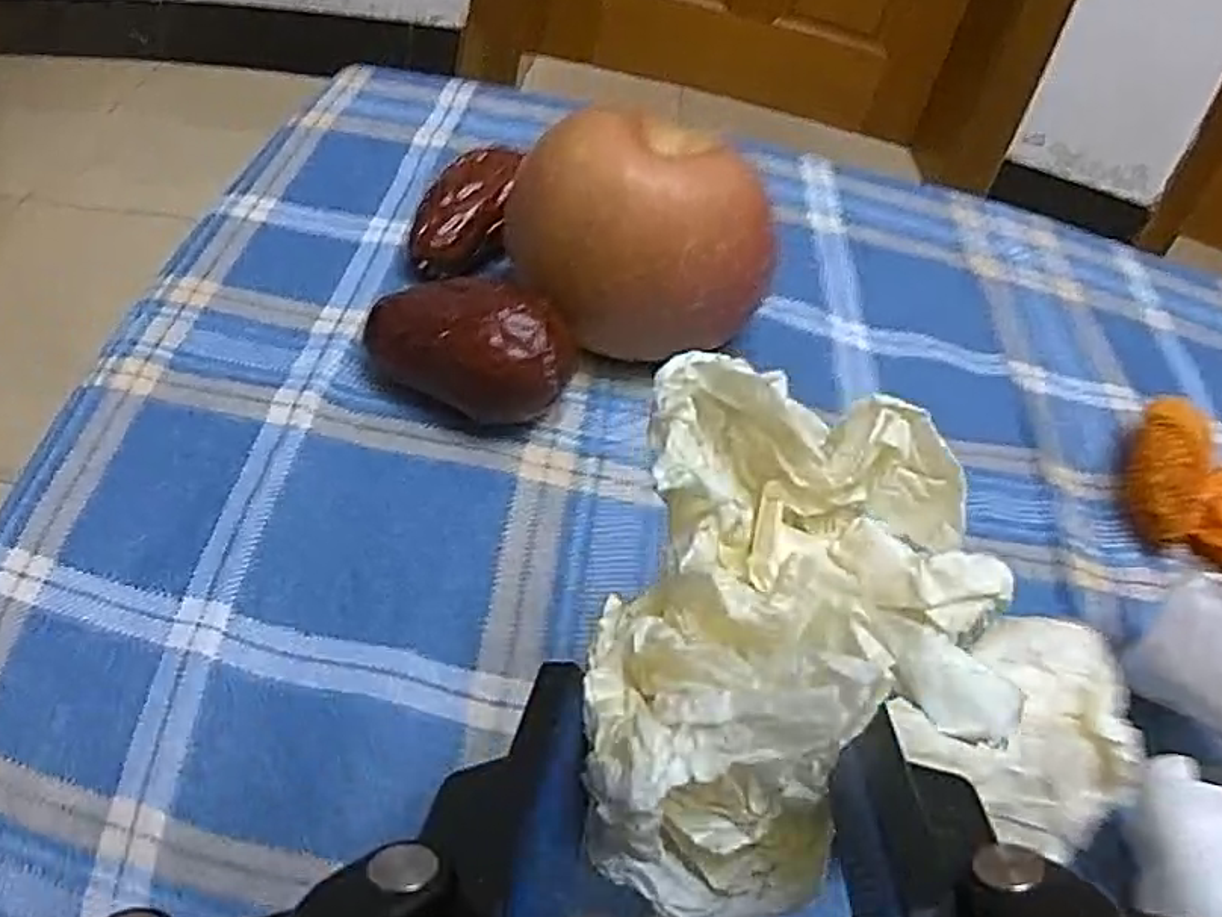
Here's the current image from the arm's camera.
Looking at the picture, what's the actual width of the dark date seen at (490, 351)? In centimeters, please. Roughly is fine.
Around 3 cm.
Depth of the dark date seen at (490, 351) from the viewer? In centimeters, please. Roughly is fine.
Around 21 cm.
